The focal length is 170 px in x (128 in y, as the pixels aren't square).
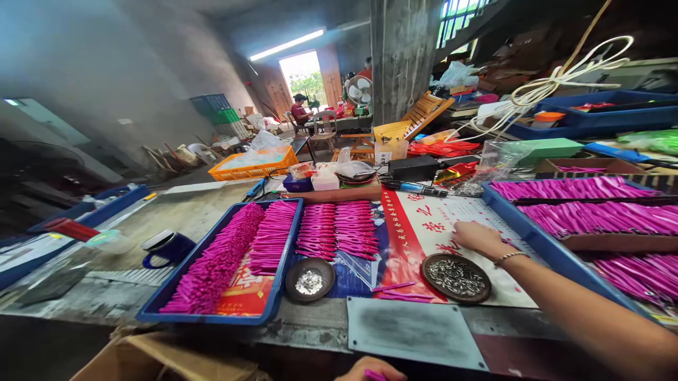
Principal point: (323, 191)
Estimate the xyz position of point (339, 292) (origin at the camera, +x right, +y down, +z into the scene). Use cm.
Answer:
(3.6, 29.8, 37.0)

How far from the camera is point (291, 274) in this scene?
0.417 metres

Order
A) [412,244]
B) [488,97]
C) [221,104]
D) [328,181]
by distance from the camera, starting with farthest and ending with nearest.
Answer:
[221,104] > [488,97] > [328,181] > [412,244]

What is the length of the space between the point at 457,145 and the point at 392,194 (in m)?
0.491

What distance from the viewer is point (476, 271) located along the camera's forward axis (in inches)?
13.81

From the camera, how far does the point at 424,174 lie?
0.640m

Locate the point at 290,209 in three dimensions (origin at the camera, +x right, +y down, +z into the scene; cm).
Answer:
(-11.3, 8.8, 57.8)

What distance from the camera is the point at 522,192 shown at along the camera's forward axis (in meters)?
0.447

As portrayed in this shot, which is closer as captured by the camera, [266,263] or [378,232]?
[266,263]

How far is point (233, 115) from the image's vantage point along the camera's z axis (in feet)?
13.218

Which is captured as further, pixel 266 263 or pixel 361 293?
pixel 266 263

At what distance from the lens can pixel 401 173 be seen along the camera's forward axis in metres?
0.619

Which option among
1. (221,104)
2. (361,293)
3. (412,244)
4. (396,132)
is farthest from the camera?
(221,104)

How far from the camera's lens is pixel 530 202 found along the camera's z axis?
1.363 ft

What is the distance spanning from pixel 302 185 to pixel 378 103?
5.231ft

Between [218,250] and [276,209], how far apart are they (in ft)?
0.700

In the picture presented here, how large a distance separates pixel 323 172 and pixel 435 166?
0.432 m

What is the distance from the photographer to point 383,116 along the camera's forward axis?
161.6 centimetres

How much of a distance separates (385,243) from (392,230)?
5.9 cm

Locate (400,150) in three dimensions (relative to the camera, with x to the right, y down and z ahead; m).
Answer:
(0.395, -0.270, 0.854)

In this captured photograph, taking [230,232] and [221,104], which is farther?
[221,104]

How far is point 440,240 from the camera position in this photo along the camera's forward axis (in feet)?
1.444

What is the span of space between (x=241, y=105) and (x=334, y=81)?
2.901m
